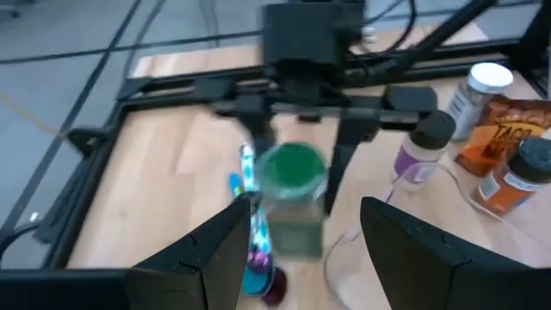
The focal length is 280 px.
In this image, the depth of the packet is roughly 12 inches.
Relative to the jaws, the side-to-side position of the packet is 10 inches to the right.
